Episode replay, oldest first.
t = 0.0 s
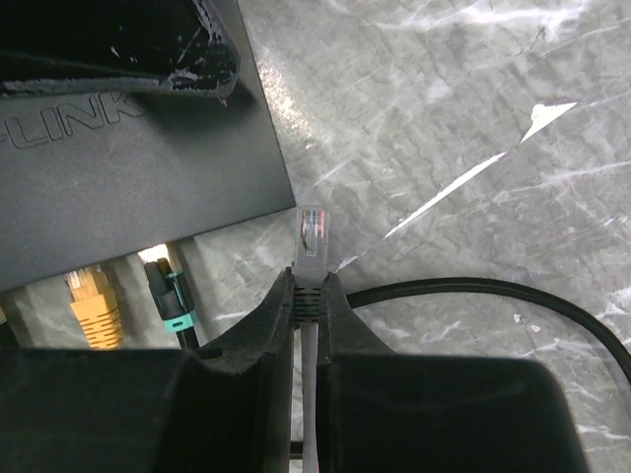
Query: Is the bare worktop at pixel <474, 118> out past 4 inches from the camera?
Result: Yes.
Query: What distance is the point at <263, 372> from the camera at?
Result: Approx. 2.3 inches.
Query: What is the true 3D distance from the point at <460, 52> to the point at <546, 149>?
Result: Approx. 2.2 inches.
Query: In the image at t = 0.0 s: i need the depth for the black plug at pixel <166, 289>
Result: Approx. 5.7 inches.
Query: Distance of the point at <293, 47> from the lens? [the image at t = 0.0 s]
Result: Approx. 6.0 inches.
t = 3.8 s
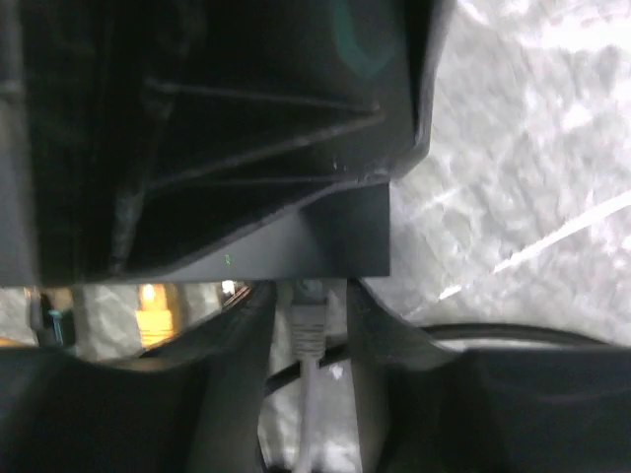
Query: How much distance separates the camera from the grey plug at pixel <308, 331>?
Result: Approx. 6.1 inches.
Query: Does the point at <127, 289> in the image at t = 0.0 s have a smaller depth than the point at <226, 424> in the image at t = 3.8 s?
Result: No.
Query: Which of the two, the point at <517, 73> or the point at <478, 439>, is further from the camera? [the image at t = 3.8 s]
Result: The point at <517, 73>.
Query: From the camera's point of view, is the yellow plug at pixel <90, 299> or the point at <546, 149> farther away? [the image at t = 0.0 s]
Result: The point at <546, 149>.
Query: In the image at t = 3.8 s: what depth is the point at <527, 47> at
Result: Approx. 5.5 inches.
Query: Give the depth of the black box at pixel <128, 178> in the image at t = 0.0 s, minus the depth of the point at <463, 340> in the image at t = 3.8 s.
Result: -1.0 inches.
